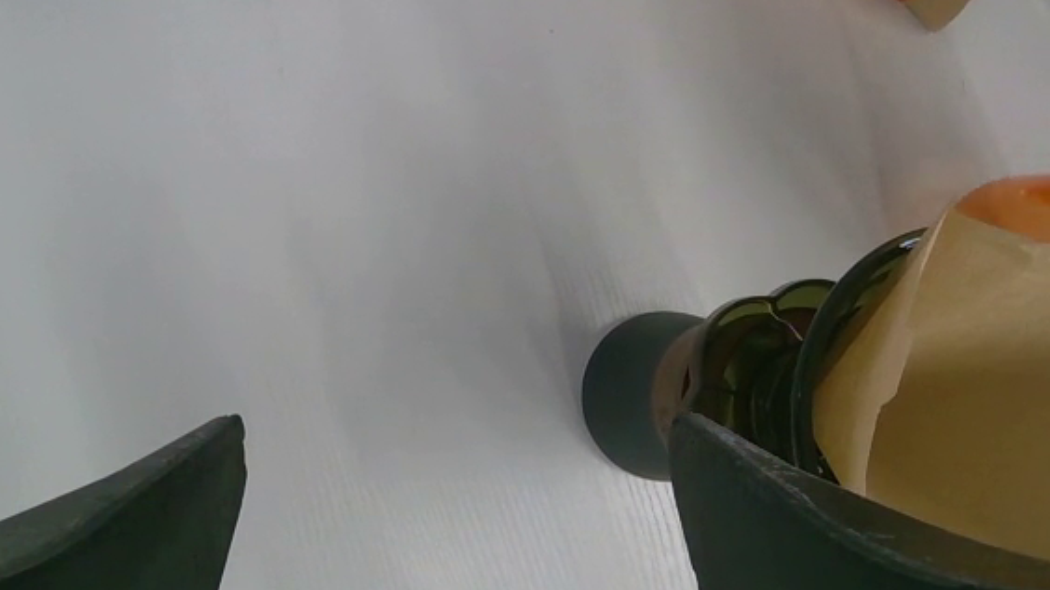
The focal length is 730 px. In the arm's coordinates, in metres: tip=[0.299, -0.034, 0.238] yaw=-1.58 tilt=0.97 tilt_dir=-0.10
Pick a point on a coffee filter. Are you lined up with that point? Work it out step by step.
Coffee filter: pixel (963, 395)
Where the gripper would land if it went straight down: (402, 415)
Gap right in the picture ~ 0.153 m
Gap up in the picture ~ 0.007 m
Picture right, in the arm's axes = (cos(yaw), sin(yaw)) = (cos(-1.58), sin(-1.58)) = (-0.009, -1.000)
Picture up, in the arm's axes = (-sin(yaw), cos(yaw)) = (1.000, -0.009)
Move = gap right * picture right + gap up * picture up = 0.153 * (-0.009, -1.000) + 0.007 * (1.000, -0.009) = (0.006, -0.153) m
Target = tip + move = (0.299, -0.034) + (0.006, -0.153) = (0.305, -0.187) m
Distance to move = sqrt(0.006**2 + (-0.153)**2) = 0.153 m
Lined up (within 0.02 m)? 0.153 >= 0.02, so no
